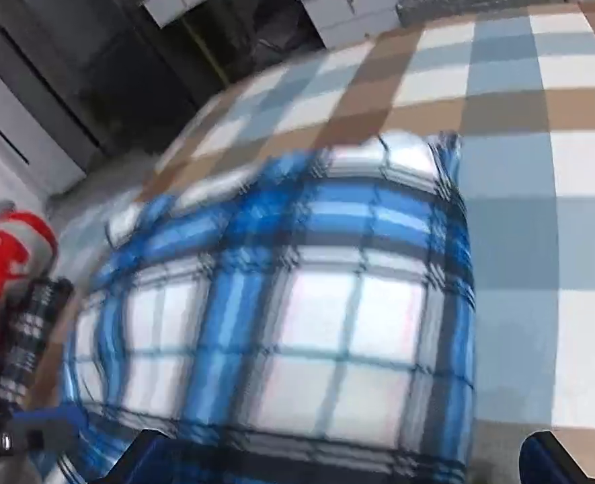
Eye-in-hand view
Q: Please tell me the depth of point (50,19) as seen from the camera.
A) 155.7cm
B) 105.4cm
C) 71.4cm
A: A) 155.7cm
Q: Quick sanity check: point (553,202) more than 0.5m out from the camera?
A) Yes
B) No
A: B) No
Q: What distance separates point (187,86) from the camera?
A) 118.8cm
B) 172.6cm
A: B) 172.6cm
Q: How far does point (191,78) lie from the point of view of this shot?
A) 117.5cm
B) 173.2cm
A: B) 173.2cm
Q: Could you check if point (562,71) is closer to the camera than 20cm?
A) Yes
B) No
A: B) No
